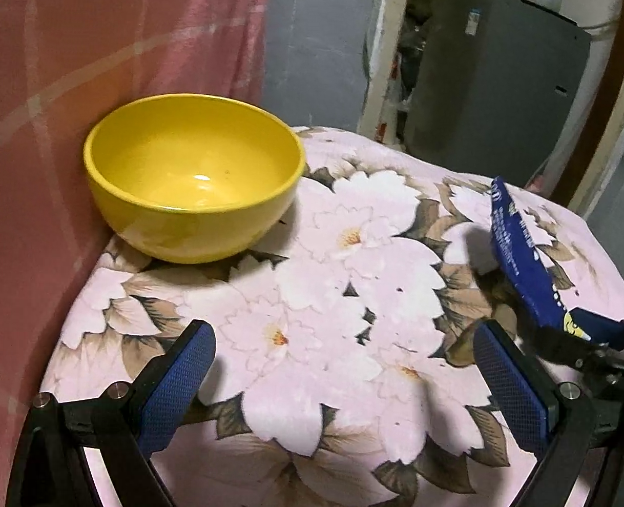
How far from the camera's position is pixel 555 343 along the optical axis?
5.19 inches

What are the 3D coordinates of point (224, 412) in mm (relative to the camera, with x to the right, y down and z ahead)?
(-40, 70, 123)

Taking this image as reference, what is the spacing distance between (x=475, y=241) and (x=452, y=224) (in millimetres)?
22

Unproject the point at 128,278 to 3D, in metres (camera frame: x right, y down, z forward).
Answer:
(-0.110, 0.016, 0.165)

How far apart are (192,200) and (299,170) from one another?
97mm

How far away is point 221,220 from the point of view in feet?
0.46

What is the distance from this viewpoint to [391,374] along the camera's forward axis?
5.96 inches

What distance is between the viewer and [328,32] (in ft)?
1.55

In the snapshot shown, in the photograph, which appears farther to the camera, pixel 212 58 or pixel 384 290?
pixel 212 58

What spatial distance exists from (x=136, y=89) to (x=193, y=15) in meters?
0.09

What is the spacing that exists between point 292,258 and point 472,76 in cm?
97.0

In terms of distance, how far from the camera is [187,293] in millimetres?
167

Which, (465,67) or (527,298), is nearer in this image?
(527,298)

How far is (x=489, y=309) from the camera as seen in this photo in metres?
0.18

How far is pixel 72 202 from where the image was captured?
0.463 ft

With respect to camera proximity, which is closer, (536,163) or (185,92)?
(185,92)

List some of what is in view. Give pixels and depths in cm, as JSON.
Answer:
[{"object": "yellow bowl", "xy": [193, 176], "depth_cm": 23.2}, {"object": "packet", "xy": [526, 263], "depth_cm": 16.1}, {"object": "cloth", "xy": [339, 299], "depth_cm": 18.4}, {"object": "grey cabinet", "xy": [493, 84], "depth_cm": 79.4}]

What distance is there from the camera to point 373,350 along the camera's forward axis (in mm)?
162
